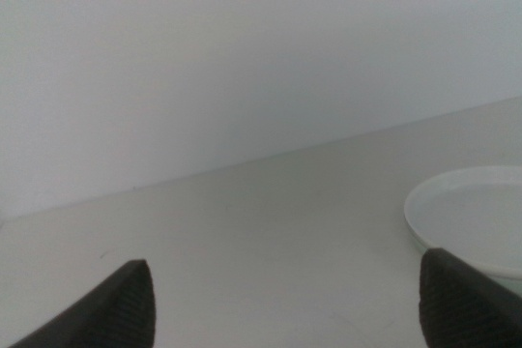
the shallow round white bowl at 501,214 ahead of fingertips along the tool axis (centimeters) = 32.7
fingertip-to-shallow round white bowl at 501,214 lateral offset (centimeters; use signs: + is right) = +23.9
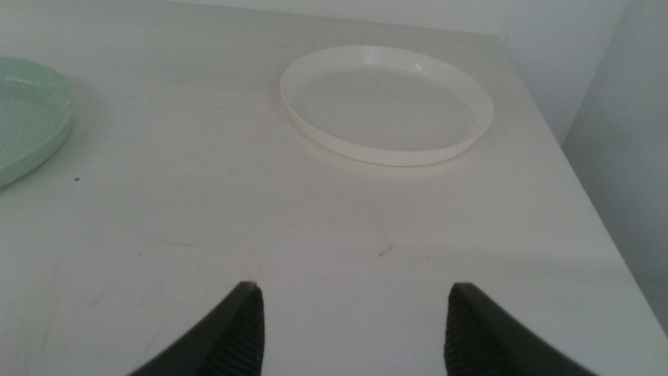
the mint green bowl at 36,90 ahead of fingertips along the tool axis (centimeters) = 29.8
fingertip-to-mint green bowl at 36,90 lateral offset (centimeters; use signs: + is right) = -25.7
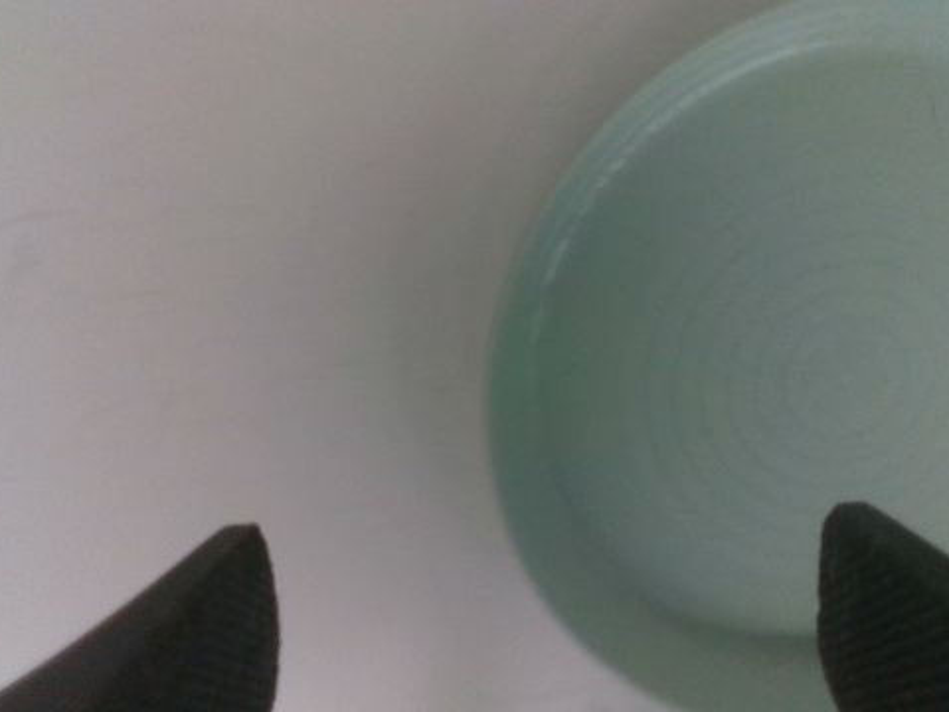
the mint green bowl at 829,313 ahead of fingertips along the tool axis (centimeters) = 10.7
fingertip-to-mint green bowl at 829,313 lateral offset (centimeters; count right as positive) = +7.1
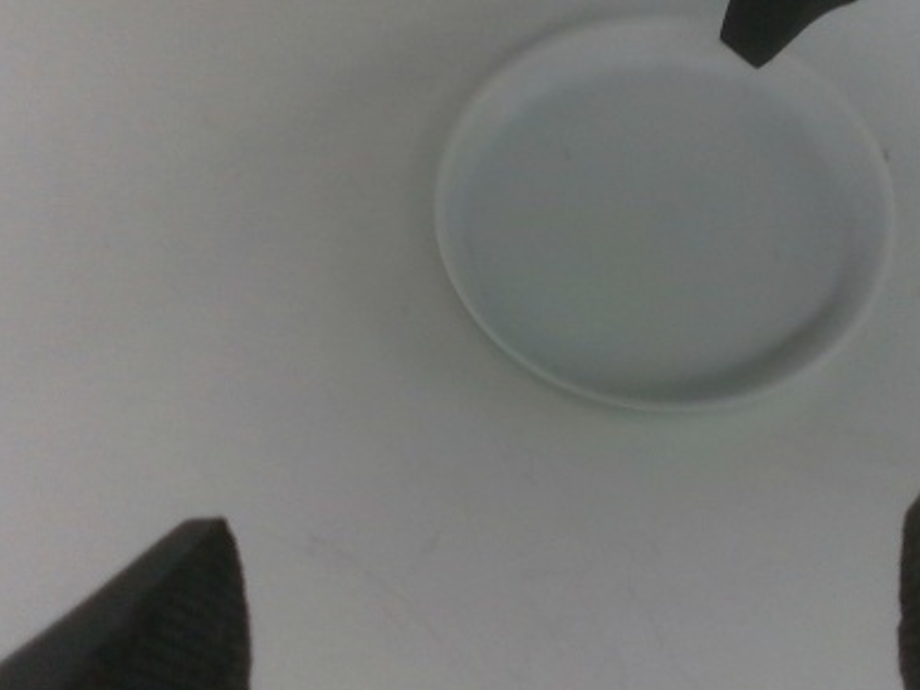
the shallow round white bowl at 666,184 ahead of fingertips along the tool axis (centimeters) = 37.7
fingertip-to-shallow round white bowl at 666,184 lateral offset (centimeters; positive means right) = +5.1
